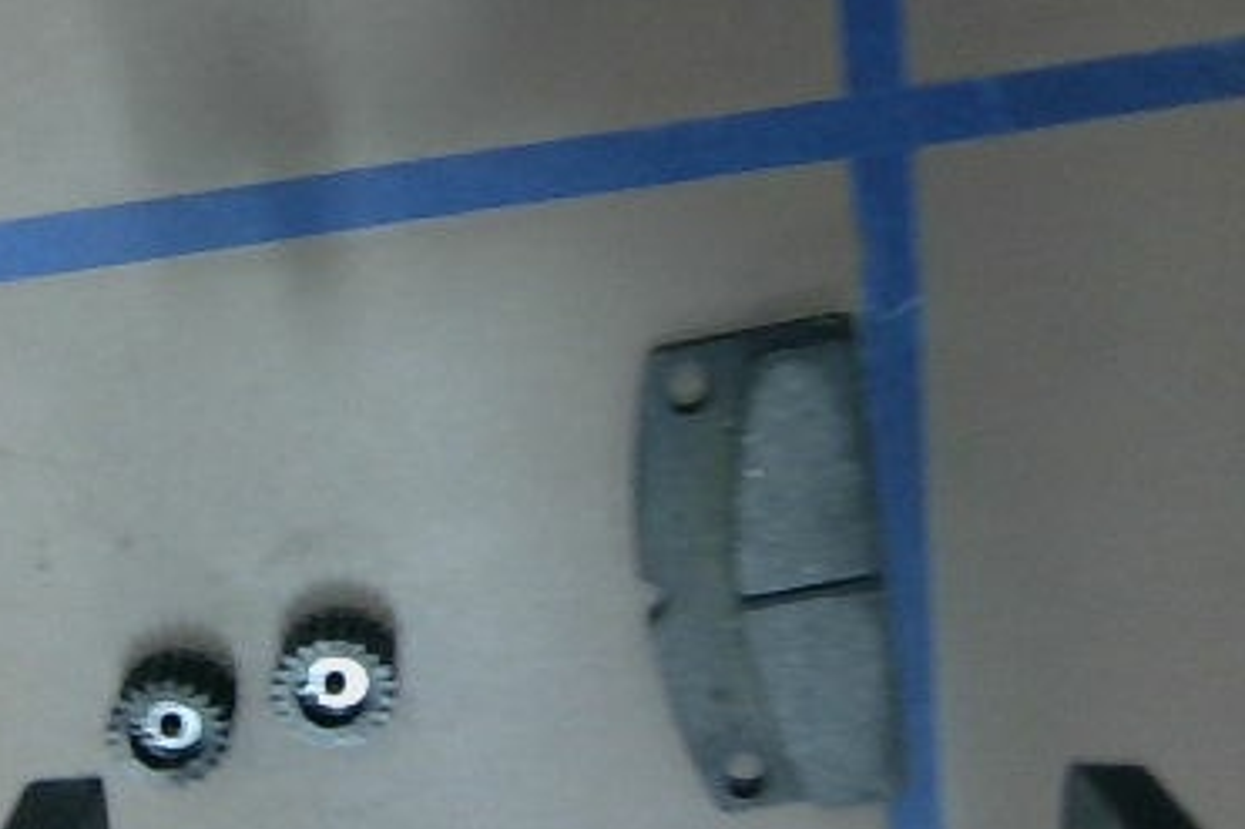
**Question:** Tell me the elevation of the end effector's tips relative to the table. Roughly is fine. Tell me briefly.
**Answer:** I'd estimate 11cm.

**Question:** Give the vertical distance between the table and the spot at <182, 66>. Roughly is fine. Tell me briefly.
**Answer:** Its height is 0cm.

